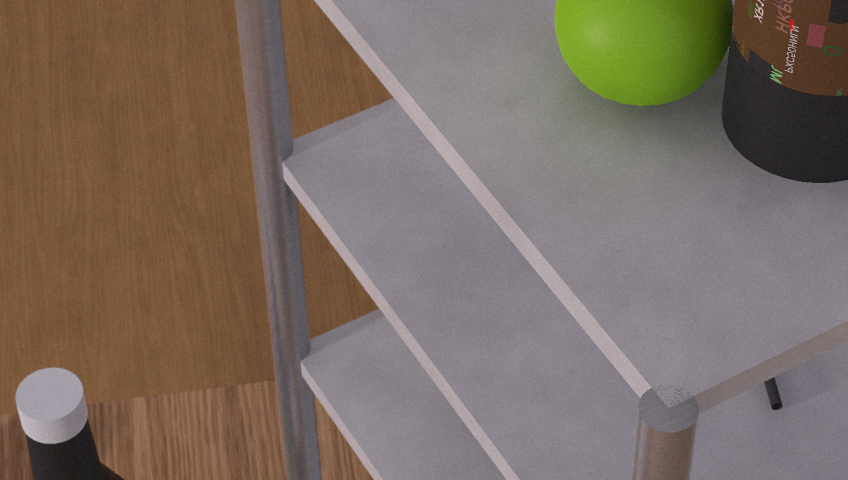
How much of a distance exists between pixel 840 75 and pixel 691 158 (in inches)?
2.57

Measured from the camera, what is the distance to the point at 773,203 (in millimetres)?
704

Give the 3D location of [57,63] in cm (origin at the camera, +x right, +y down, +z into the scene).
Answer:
(-44.6, -21.5, 262.7)

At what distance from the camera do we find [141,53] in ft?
8.649

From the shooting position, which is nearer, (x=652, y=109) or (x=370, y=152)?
(x=652, y=109)

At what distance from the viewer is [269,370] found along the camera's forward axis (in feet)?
7.556

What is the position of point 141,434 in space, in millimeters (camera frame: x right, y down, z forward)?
(-173, 119, 1325)

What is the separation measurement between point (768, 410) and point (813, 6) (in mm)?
210

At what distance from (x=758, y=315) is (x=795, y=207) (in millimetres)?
49

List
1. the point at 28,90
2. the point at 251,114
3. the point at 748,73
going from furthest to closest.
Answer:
the point at 28,90
the point at 251,114
the point at 748,73

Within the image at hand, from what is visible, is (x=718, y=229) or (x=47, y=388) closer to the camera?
(x=718, y=229)

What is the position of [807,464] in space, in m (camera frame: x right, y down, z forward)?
(0.142, 0.083, 0.798)

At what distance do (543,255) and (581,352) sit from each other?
151 mm

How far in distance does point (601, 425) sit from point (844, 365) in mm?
99

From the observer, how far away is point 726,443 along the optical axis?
0.805 metres

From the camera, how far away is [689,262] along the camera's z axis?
0.688 metres

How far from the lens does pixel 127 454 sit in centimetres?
131.5

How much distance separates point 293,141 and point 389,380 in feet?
0.461

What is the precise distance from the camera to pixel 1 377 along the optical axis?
2.302 meters

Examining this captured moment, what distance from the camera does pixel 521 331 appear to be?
84.2 cm

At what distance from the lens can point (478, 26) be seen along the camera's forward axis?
0.763 metres

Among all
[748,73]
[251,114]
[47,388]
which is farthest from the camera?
[47,388]
